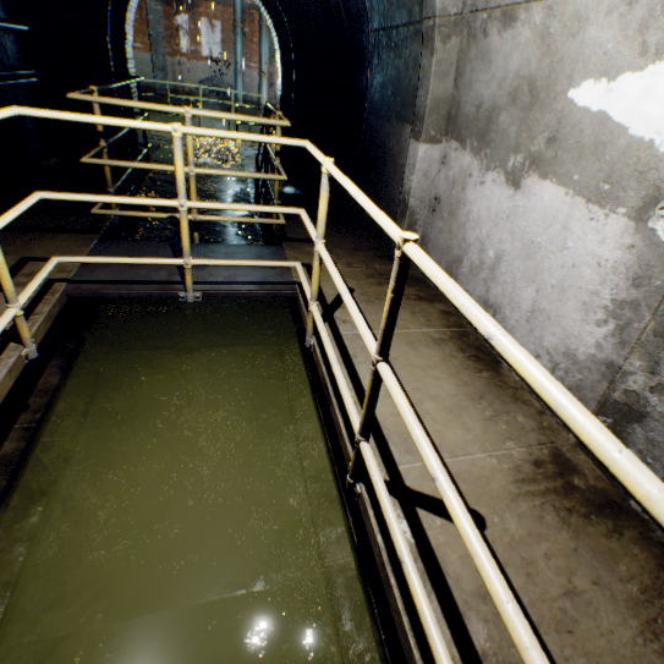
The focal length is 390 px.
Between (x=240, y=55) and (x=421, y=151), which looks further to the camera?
(x=240, y=55)

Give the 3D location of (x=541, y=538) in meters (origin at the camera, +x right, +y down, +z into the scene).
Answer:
(0.98, 0.96, 1.79)

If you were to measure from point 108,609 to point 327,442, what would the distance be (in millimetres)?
1597

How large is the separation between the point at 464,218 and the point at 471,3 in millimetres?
1608

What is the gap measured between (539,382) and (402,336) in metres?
2.38

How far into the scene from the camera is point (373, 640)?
2137 millimetres

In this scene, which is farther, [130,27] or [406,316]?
[130,27]

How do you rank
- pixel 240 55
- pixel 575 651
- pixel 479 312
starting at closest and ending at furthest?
pixel 479 312 < pixel 575 651 < pixel 240 55

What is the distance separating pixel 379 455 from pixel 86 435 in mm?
2462

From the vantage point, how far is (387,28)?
4517 mm

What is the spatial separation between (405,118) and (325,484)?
12.9 ft

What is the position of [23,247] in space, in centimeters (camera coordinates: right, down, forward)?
(-272, -75, 362)

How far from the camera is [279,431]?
3.46m

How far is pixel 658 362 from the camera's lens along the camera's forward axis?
5.95ft

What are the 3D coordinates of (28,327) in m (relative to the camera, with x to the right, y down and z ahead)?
(-1.98, -0.03, 2.68)

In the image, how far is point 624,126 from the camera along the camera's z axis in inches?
74.4

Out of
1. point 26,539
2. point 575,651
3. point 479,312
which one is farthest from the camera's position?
point 26,539

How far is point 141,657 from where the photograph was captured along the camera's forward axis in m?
2.11

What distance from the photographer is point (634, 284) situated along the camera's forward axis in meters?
1.91

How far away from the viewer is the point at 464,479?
2.02m

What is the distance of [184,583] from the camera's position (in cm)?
241

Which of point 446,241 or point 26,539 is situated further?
point 446,241

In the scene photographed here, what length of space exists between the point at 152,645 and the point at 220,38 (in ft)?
82.1
